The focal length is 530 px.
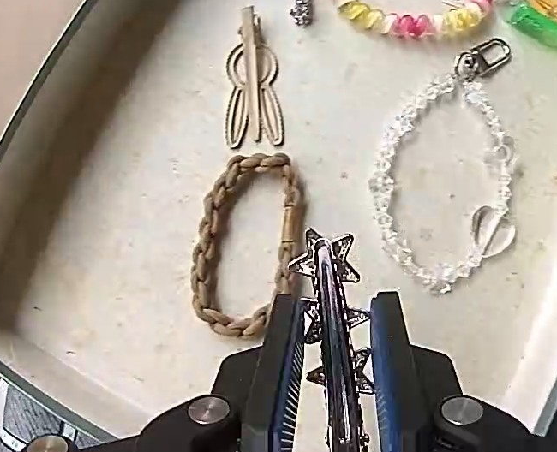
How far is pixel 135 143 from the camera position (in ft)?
0.65

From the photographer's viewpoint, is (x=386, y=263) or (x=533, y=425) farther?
(x=386, y=263)

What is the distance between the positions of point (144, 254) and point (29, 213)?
50 mm

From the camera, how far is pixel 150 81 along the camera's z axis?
0.20 meters

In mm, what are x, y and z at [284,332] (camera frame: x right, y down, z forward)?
(1, 23, 112)

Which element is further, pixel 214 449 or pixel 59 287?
pixel 59 287

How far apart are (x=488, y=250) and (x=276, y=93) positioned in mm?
104

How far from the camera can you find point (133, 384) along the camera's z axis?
190 millimetres

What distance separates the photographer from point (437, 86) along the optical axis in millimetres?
202

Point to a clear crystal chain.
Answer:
(385,171)

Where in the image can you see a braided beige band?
(209, 257)

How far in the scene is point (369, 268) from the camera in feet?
0.64

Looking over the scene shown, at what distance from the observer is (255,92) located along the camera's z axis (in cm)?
19.9

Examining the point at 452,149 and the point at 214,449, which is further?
the point at 452,149

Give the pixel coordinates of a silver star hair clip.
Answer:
[333,274]

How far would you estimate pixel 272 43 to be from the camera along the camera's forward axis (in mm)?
204

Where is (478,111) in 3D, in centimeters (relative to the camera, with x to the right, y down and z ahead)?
(8.2, -4.6, 20.2)

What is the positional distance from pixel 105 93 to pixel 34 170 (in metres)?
0.04

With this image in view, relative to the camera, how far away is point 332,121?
0.20 m

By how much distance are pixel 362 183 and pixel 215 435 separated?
0.13 m
